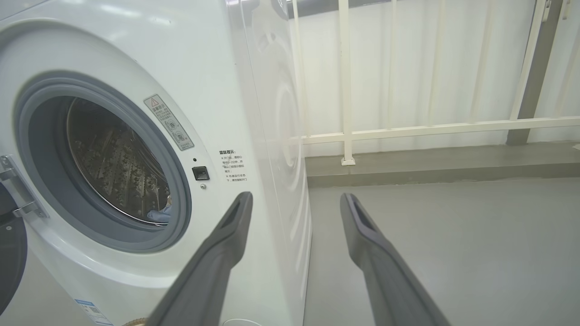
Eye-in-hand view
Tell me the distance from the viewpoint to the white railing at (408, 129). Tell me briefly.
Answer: From where the picture was taken, the white railing at (408, 129) is about 96 cm away.
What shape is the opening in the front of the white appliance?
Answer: The opening is round.
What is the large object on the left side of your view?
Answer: A white front-loading washing machine
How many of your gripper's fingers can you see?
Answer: You can see two gripper fingers.
